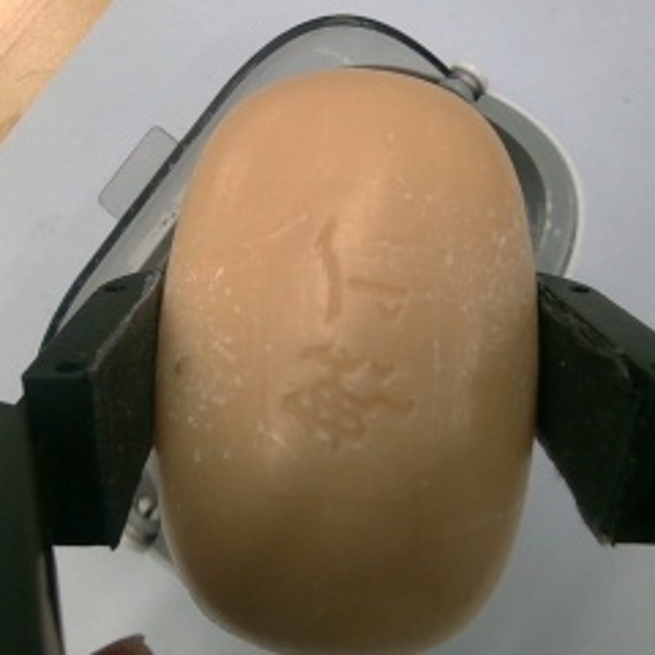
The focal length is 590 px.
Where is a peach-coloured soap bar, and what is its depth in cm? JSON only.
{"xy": [347, 328], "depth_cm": 7.3}
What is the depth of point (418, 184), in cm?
7.8
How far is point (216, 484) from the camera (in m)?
0.076
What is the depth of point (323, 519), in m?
0.073
